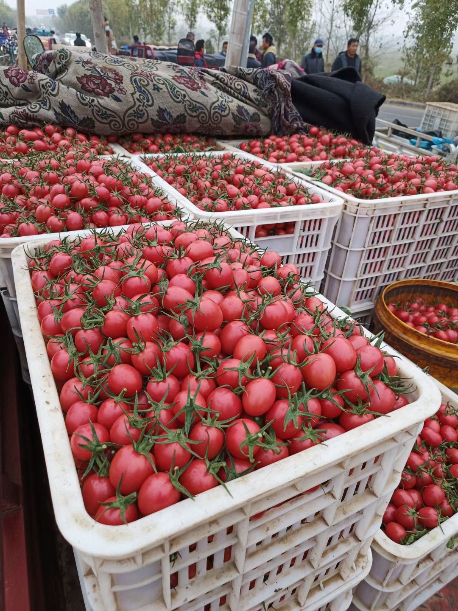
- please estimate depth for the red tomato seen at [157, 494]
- around 20.6 in
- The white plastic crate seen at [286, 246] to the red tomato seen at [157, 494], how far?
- around 27.8 in
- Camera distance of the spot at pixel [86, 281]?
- around 28.3 in
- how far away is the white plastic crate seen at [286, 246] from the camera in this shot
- around 44.6 in
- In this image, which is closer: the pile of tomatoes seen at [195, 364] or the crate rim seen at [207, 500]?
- the crate rim
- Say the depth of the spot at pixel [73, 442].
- around 21.9 in
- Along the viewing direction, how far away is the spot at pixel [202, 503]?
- around 20.4 in
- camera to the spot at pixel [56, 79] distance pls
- around 61.4 in
